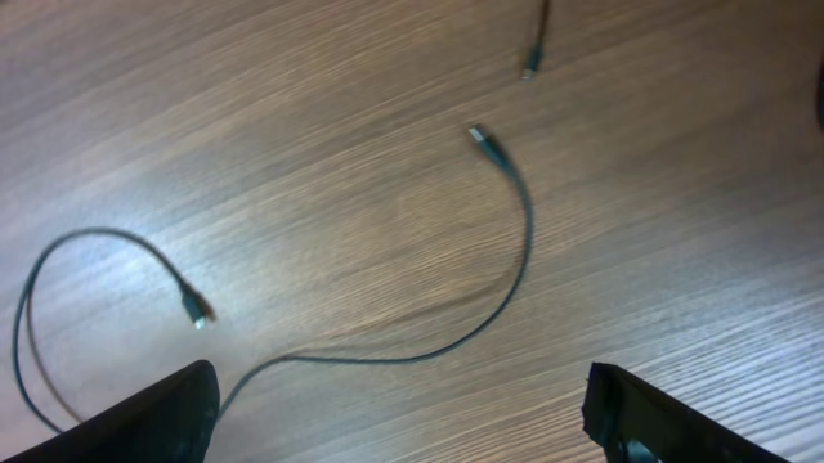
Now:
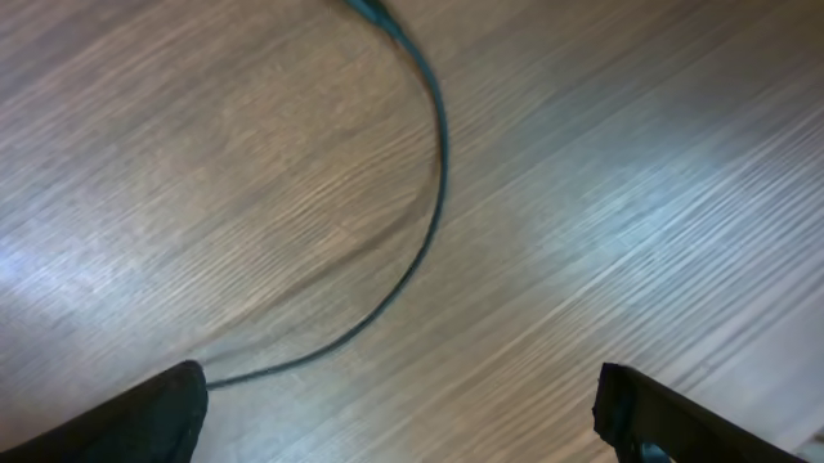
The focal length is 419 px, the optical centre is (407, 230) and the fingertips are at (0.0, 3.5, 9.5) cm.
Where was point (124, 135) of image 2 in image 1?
[342, 200]
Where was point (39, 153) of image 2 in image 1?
[297, 202]
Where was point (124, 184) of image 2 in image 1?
[332, 227]
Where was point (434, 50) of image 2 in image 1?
[534, 186]
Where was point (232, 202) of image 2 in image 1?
[387, 251]
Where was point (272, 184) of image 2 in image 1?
[413, 246]
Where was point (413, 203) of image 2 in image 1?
[499, 279]
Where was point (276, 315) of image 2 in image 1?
[393, 329]
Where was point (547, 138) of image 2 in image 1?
[605, 256]
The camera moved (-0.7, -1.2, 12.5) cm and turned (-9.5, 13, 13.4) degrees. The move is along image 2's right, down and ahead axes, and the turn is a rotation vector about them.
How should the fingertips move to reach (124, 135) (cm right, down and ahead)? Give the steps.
Match in image 1: (342, 200)
Lens distortion: small
Without the rotation = (342, 200) rotated by (9.5, -13, -13.4) degrees = (223, 154)
Disparity in x = 223 - 124 = 99 px
Pixels from centre = 223 - 407 = -184 px
Depth = (focal length × move right - pixels from centre × move ahead) / disparity = (419 × (-0.7) - (-184) × 12.5) / 99 = (-293.3 - (-2300)) / 99 = 2006.7 / 99 = 20.3 cm
Right of the camera ≈ -13.9 cm
Down from the camera ≈ -4.7 cm
Offset = (right, down, depth) - fingertips = (-13.9, -4.7, 20.3) - (0.0, 3.5, 9.5) = (-13.9, -8.2, 10.8) cm
Between the fingers? no
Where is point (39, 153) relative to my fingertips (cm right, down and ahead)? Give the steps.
Match in image 1: (297, 202)
Lens distortion: small
Without the rotation = (297, 202) rotated by (9.5, -13, -13.4) degrees = (171, 167)
Disparity in x = 171 - 39 = 132 px
Pixels from centre = 171 - 407 = -236 px
Depth = (focal length × move right - pixels from centre × move ahead) / disparity = (419 × (-0.7) - (-236) × 12.5) / 132 = (-293.3 - (-2950)) / 132 = 2656.7 / 132 = 20.1 cm
Right of the camera ≈ -17.9 cm
Down from the camera ≈ -3.8 cm
Offset = (right, down, depth) - fingertips = (-17.9, -3.8, 20.1) - (0.0, 3.5, 9.5) = (-17.9, -7.3, 10.6) cm
Between the fingers? no
